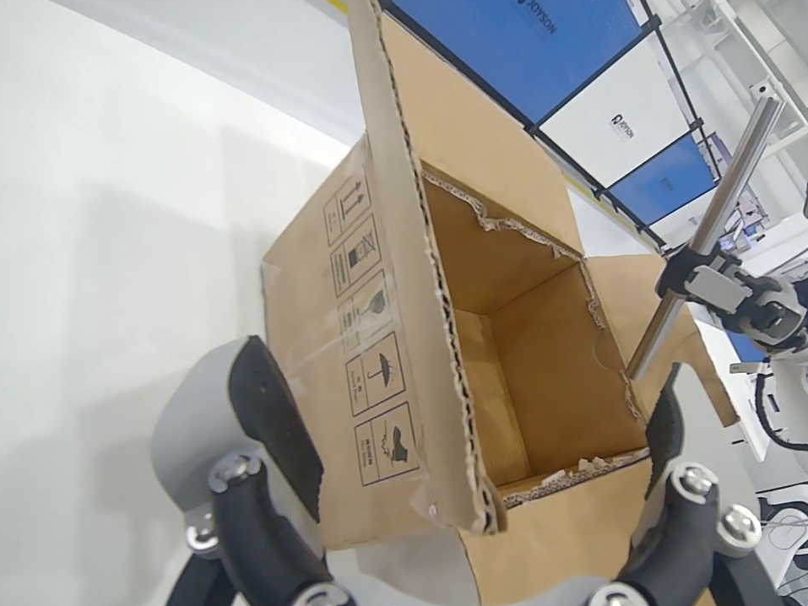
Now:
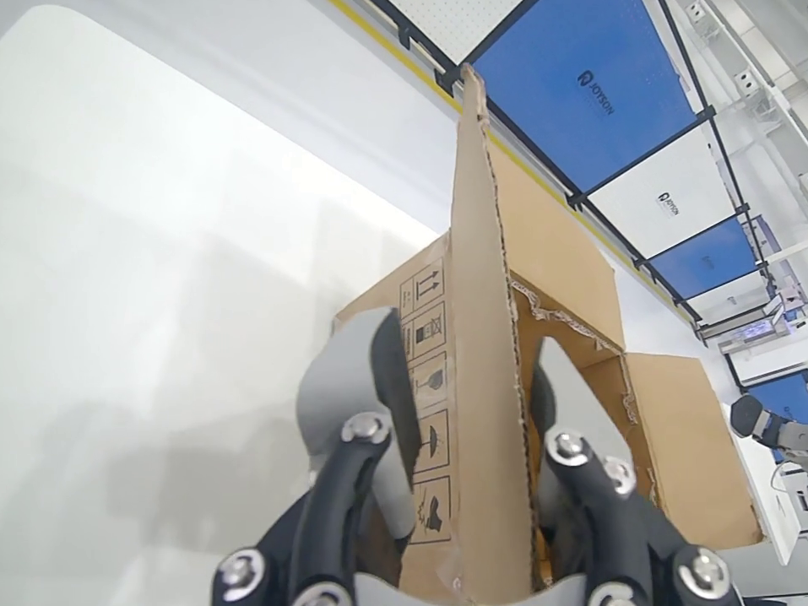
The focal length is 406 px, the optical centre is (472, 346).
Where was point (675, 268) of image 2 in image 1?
[635, 195]
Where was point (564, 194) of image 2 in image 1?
[515, 125]
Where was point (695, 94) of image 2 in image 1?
[640, 8]
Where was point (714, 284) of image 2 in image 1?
[674, 206]
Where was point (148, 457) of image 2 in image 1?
[65, 432]
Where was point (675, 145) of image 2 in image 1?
[622, 62]
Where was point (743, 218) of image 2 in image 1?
[698, 135]
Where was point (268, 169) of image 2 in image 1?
[161, 103]
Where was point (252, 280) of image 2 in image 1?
[159, 229]
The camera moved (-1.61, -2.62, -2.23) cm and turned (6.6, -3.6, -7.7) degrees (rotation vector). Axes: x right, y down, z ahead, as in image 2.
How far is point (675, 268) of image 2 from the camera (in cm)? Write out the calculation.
Same point in image 1: (635, 195)
Lens distortion: small
Corrected for the turn = (635, 195) rotated by (-6.6, 3.6, 7.7) degrees = (675, 267)
Parallax in y = 267 - 268 = -1 px, too small to triangulate
Depth by eye ~ 429.1 cm
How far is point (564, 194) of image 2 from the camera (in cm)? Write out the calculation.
Same point in image 1: (515, 125)
Lens distortion: small
Corrected for the turn = (515, 125) rotated by (-6.6, 3.6, 7.7) degrees = (563, 189)
Parallax in y = 189 - 194 = -5 px, too small to triangulate
Depth by eye ~ 317.0 cm
